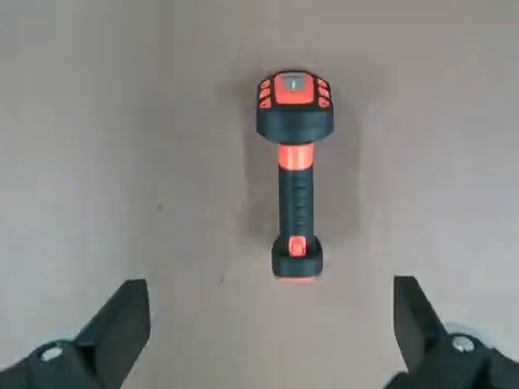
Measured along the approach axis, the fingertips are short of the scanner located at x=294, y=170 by 22 centimeters.
